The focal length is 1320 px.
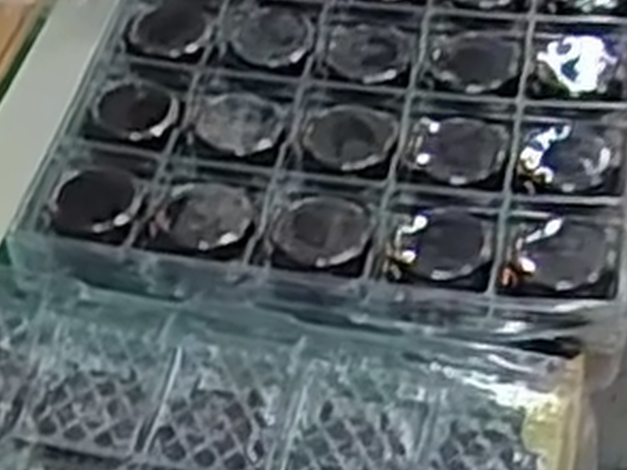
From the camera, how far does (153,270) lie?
0.620 metres

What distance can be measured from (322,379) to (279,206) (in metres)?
0.117

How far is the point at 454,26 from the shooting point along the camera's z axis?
29.24 inches

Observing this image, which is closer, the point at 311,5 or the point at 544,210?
the point at 544,210

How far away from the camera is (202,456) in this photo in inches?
21.85

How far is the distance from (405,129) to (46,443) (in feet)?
0.844

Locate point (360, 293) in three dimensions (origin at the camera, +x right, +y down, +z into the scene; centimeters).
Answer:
(2.2, 2.8, 61.7)

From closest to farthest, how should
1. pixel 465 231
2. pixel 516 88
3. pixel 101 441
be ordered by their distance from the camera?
pixel 101 441 < pixel 465 231 < pixel 516 88

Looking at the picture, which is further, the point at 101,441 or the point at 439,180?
the point at 439,180

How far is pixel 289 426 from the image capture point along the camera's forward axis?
1.848 ft

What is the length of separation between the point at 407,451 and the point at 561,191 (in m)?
0.174

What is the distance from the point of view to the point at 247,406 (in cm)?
57.1

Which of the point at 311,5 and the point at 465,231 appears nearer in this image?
the point at 465,231

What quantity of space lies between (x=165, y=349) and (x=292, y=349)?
2.22 inches

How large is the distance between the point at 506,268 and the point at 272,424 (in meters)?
0.141

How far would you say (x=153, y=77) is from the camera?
726mm

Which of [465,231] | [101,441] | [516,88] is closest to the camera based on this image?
[101,441]

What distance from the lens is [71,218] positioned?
0.650 meters

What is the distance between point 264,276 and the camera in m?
0.623

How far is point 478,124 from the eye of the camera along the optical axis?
0.692 metres

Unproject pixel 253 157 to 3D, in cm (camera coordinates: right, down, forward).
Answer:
(-3.1, -4.1, 68.6)

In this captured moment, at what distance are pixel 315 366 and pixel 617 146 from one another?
0.687ft

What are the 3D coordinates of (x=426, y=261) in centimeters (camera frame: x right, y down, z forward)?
(5.4, 1.3, 62.4)
